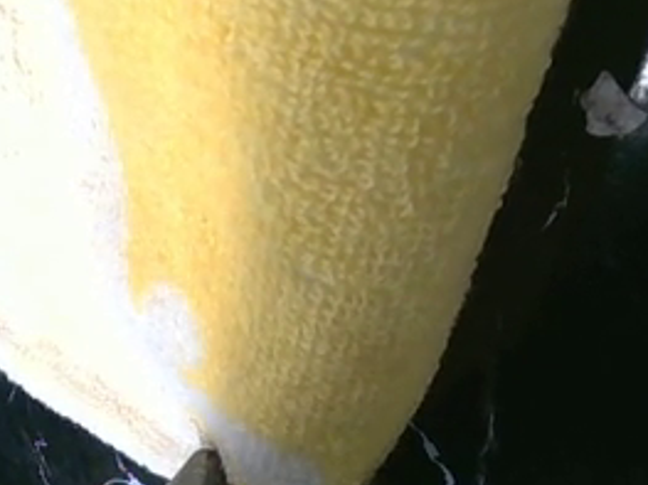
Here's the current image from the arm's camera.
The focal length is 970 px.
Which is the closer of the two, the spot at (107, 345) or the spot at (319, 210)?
The spot at (319, 210)
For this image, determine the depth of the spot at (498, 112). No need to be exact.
0.08 metres
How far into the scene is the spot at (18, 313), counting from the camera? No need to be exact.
0.15 metres
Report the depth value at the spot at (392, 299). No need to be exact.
0.09 metres
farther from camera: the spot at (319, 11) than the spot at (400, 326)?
No
